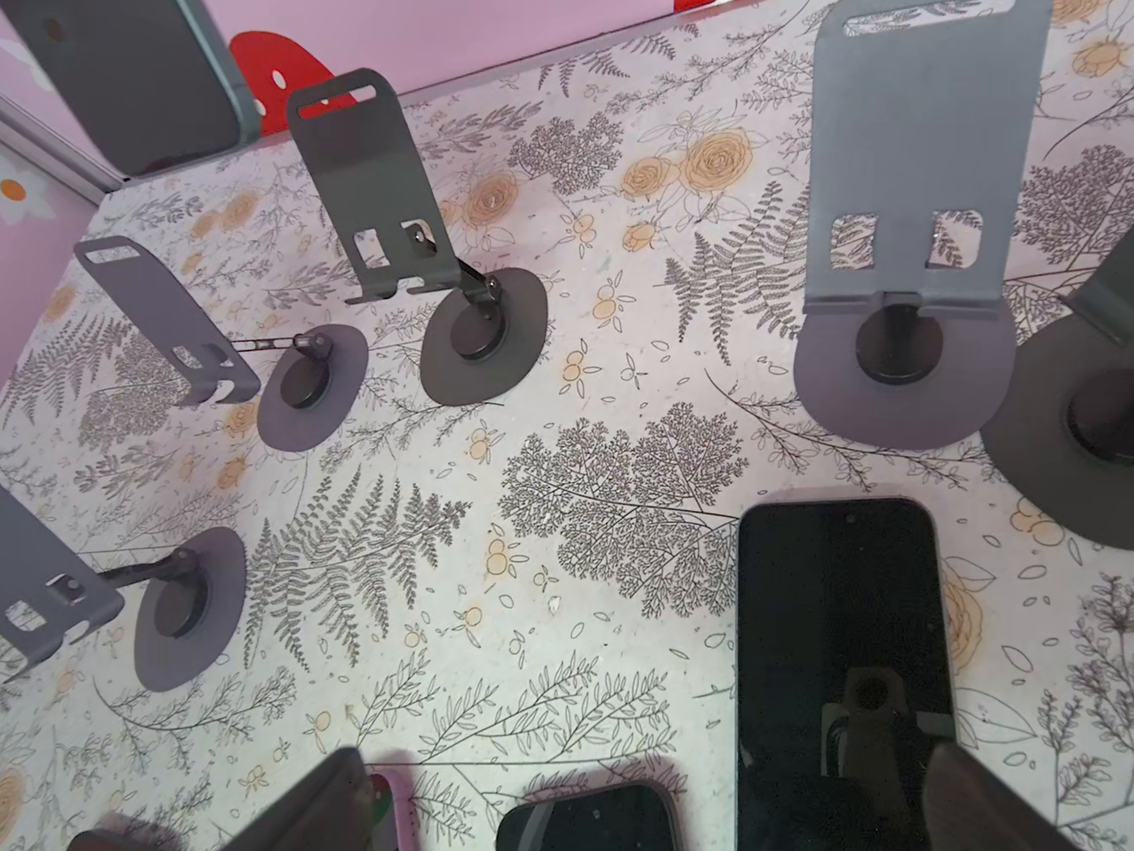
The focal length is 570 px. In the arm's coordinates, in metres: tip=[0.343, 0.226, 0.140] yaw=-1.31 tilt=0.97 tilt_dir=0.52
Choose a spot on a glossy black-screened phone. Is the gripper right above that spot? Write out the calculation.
Glossy black-screened phone: pixel (846, 714)
Going straight down, the gripper lands at: (760, 765)
Offset right in the picture ≈ 0.031 m
Offset up in the picture ≈ 0.015 m
Picture right, in the arm's axes = (cos(yaw), sin(yaw)) = (cos(-1.31), sin(-1.31)) = (0.258, -0.966)
Picture up, in the arm's axes = (-sin(yaw), cos(yaw)) = (0.966, 0.258)
Move = offset right · picture right + offset up · picture up = 0.031 · (0.258, -0.966) + 0.015 · (0.966, 0.258) = (0.022, -0.026) m
Goal = tip + move = (0.343, 0.226) + (0.022, -0.026) = (0.365, 0.200) m
Distance to move = √(0.022² + (-0.026)²) = 0.034 m
Lined up (within 0.02 m)? 0.034 ≥ 0.02, so no
